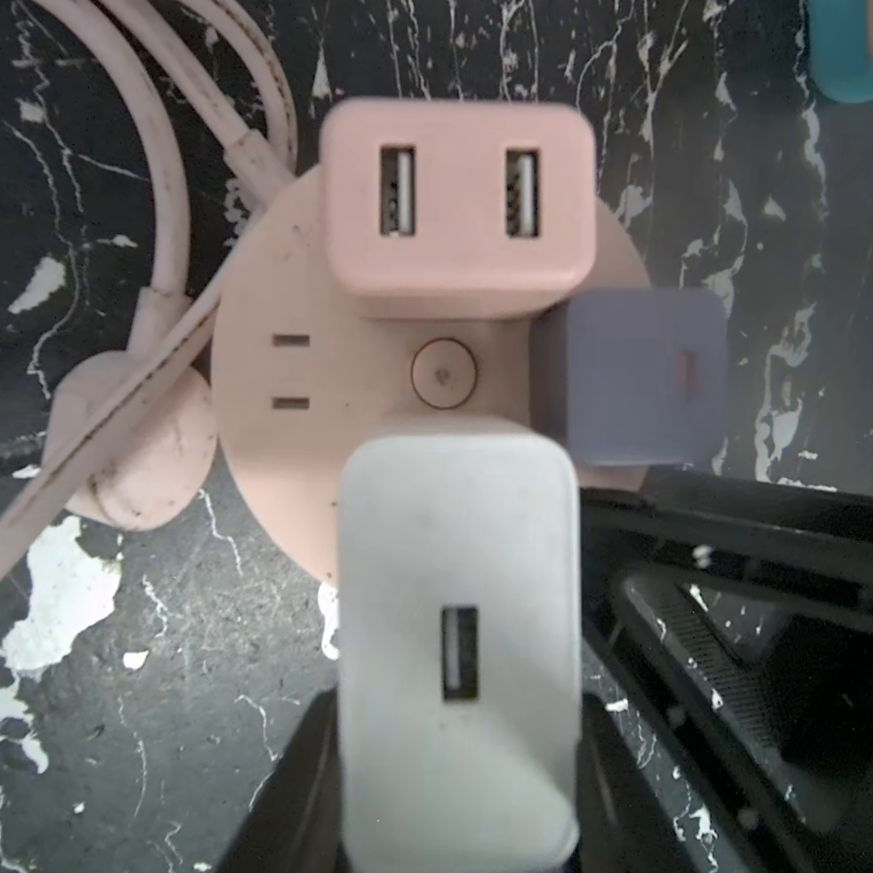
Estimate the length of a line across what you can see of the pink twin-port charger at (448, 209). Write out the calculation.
True size ≈ 4.1 cm
Opposite edges: (321, 205), (596, 214)
Size in pixels = √((596 - 321)² + (214 - 205)²) = 275 px
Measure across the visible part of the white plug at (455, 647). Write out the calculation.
True size ≈ 3.1 cm
Opposite edges: (341, 647), (579, 647)
Size in pixels = 579 - 341 = 238 px
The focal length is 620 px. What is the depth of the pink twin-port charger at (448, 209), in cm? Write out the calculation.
Distance from the camera = focal length × true size / size in pixels = 620 × 4.1 / 275 = 9.2 cm
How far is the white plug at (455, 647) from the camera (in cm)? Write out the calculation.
Distance from the camera = focal length × true size / size in pixels = 620 × 3.1 / 238 = 8.1 cm
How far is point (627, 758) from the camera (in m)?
0.077
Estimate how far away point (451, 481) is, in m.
0.080
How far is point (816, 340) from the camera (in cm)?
22.7
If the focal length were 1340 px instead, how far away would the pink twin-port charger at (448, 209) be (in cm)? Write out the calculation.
Distance from the camera = focal length × true size / size in pixels = 1340 × 4.1 / 275 = 20.0 cm
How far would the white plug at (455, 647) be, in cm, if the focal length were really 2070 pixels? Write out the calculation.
Distance from the camera = focal length × true size / size in pixels = 2070 × 3.1 / 238 = 27.0 cm
